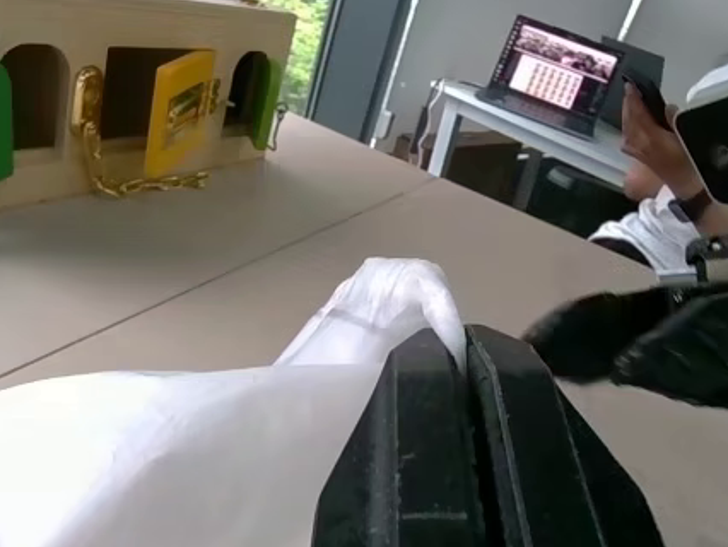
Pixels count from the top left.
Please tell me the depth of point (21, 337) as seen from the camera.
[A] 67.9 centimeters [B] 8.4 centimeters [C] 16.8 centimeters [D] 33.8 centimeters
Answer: [D] 33.8 centimeters
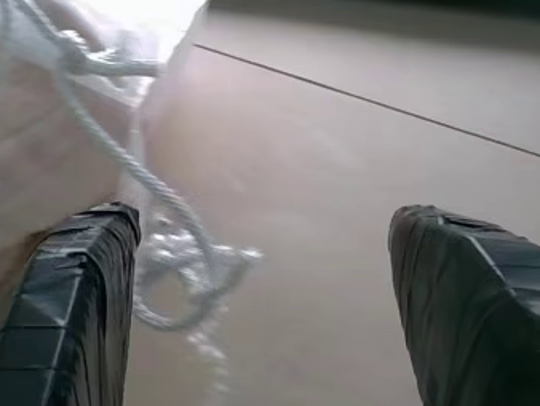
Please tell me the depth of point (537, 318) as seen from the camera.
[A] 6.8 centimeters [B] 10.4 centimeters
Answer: [A] 6.8 centimeters
